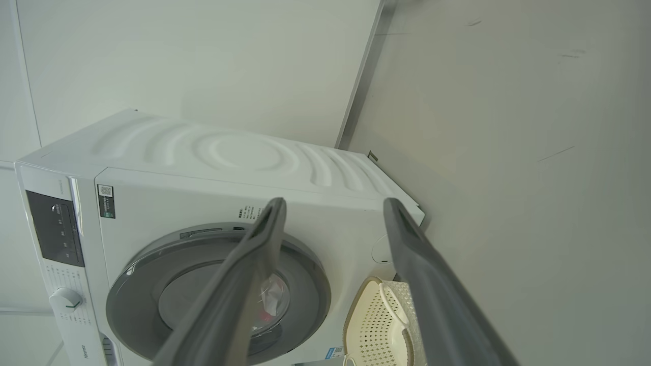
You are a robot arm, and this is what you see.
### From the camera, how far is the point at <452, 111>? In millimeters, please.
606mm.

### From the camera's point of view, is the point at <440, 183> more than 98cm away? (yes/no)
No.

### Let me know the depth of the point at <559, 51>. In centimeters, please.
39.6cm.

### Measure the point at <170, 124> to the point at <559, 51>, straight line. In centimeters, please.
84.9cm.

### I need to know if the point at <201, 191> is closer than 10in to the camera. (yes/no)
No.

